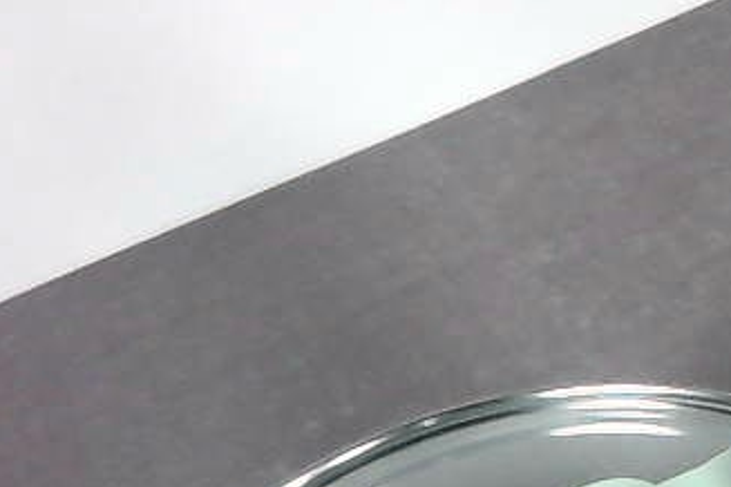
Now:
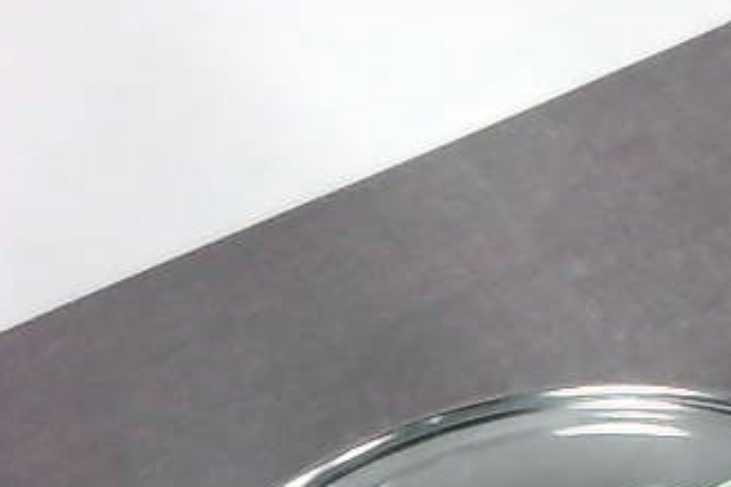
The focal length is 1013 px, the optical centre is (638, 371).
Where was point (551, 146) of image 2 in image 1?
[516, 132]
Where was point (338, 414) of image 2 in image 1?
[301, 402]
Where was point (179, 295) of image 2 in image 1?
[139, 284]
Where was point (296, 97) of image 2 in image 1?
[256, 82]
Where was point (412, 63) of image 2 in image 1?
[374, 48]
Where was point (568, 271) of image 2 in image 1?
[534, 258]
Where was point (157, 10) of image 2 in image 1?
out of view
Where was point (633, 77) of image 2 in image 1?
[599, 62]
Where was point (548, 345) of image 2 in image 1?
[513, 332]
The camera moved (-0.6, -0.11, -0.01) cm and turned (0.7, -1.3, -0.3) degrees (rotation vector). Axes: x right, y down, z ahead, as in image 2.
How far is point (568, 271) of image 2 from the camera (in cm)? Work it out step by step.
Match in image 1: (534, 258)
Lens distortion: small
Without the rotation = (534, 258) rotated by (-0.7, 1.3, 0.3) degrees = (558, 270)
Shift in x = 558 - 568 = -10 px
Pixels from centre = 558 - 638 = -80 px
Depth = (focal length × move right - pixels from centre × move ahead) / shift = (1013 × (-0.6) - (-80) × (-0.01)) / (-10) = (-607.8 - 0.8) / (-10) = -608.6 / (-10) = 60.9 cm
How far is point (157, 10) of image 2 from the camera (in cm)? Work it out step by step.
Match in image 1: out of view, so can't triangulate
Depth ≈ 55.0 cm
